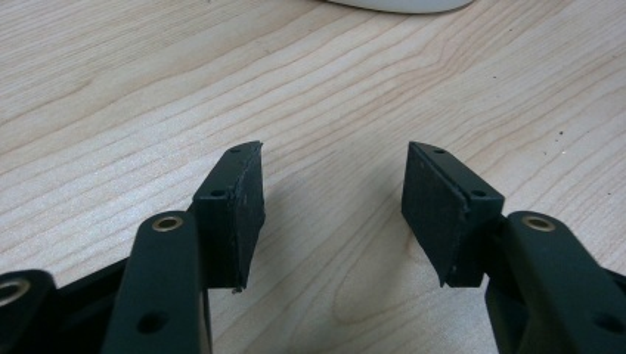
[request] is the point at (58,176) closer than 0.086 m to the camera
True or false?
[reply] false
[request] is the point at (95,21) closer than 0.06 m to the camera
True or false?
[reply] false
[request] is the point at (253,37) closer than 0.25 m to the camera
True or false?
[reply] true
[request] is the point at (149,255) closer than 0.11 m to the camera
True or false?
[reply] true
